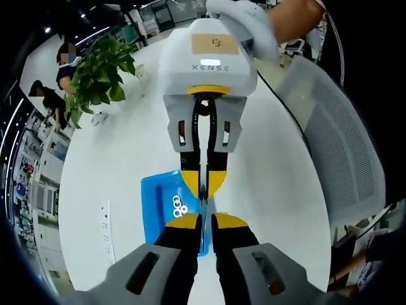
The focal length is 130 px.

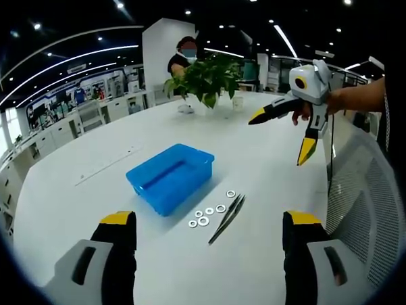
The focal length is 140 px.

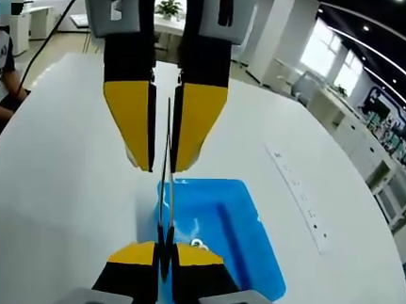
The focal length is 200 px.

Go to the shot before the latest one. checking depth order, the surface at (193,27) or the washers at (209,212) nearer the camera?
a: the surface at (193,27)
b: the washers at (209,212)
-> b
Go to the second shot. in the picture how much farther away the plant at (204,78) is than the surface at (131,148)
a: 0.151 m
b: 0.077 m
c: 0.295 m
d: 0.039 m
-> b
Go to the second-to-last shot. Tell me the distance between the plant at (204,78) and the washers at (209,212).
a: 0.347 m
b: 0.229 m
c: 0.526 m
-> c
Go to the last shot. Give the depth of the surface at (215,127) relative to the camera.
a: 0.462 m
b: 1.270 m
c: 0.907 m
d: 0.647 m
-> a
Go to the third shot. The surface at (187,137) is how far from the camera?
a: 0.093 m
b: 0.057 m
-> a
